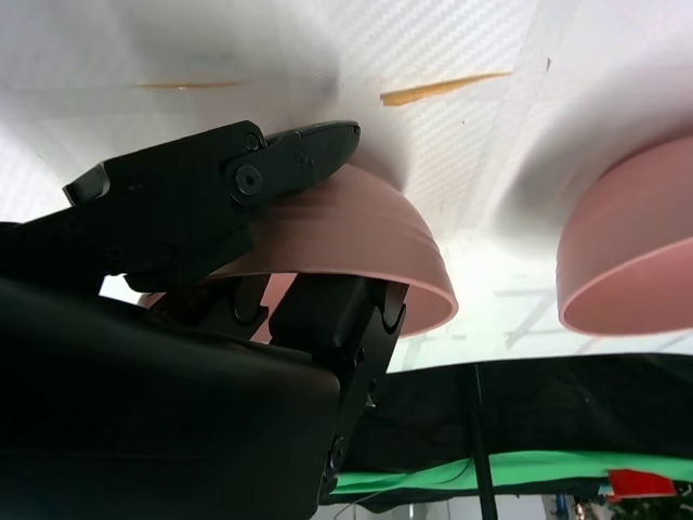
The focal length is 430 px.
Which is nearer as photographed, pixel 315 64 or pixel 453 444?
pixel 315 64

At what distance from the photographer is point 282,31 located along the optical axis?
0.129 m

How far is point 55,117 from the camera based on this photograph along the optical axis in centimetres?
15.0

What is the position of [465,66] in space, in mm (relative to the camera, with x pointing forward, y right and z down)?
(143, 39, -66)

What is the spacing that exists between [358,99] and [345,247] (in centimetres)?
6.8

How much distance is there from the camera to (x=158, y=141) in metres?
0.163

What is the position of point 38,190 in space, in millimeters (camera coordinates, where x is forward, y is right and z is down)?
(183, -135, -32)

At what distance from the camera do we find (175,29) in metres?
0.126

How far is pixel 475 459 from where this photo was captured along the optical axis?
656mm

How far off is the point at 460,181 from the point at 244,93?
10.2 centimetres

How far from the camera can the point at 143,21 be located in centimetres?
12.3

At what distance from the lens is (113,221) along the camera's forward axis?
0.071 m

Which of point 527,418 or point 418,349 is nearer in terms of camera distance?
point 418,349

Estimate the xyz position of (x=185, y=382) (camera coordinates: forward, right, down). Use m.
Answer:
(0.062, -0.024, 0.018)

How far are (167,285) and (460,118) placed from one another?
0.417ft

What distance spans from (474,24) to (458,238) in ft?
0.415

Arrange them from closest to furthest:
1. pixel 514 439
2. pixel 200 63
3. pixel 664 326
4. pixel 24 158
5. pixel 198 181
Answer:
1. pixel 198 181
2. pixel 200 63
3. pixel 24 158
4. pixel 664 326
5. pixel 514 439

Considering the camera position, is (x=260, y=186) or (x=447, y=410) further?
(x=447, y=410)

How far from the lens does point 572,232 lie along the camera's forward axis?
0.181m

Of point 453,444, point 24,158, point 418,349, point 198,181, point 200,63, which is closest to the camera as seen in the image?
point 198,181

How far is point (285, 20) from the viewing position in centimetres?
12.5

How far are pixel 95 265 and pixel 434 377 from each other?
0.791m

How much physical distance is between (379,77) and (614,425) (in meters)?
0.736
